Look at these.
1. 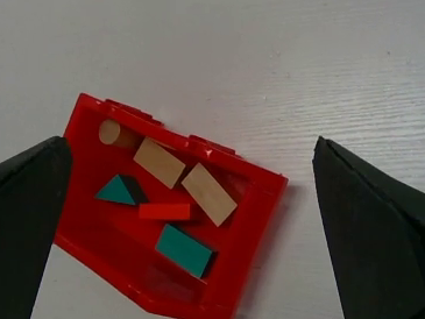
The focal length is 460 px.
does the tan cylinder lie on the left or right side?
left
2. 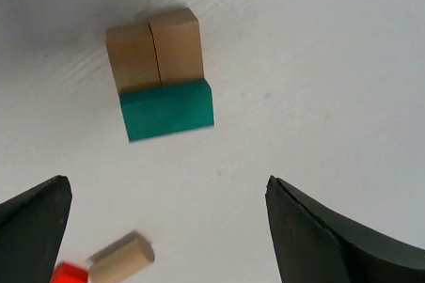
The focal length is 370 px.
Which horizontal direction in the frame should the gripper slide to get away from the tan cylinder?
right
